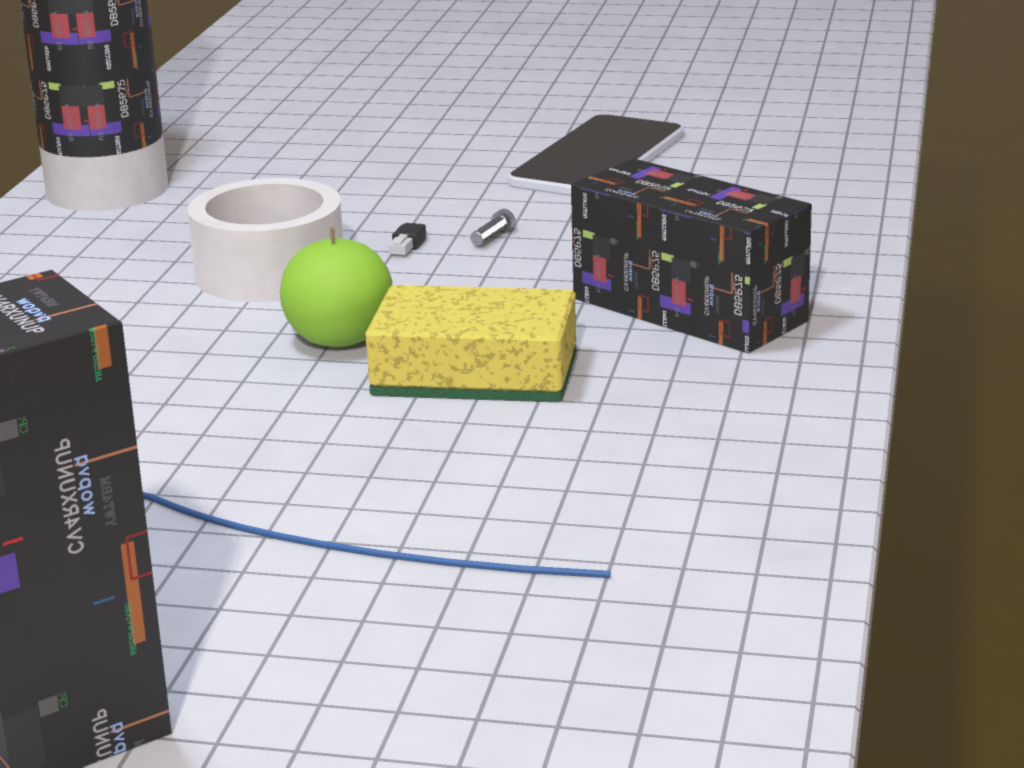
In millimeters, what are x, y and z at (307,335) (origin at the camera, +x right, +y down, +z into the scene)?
(-121, -29, 1253)

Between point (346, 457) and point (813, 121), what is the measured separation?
63.5 centimetres

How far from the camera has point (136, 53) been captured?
1.472m

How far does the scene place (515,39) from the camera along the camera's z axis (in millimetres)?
1864

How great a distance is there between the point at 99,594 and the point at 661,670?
25.0cm

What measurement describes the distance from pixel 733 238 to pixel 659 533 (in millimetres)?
237

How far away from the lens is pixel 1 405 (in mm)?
807

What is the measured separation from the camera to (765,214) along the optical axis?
1.234m

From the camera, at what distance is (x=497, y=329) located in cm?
118.6

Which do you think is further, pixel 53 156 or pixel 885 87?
pixel 885 87

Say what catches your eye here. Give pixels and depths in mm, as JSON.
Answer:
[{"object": "sponge", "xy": [472, 343], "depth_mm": 1182}]

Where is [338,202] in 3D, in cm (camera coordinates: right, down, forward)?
(-11.1, -11.7, 136.0)

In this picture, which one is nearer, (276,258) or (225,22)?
(276,258)

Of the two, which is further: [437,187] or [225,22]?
[225,22]

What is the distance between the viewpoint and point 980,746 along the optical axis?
7.067 ft

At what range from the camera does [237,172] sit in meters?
1.566

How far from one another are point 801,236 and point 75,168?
0.538 m

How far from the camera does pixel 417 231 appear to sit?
1411 mm
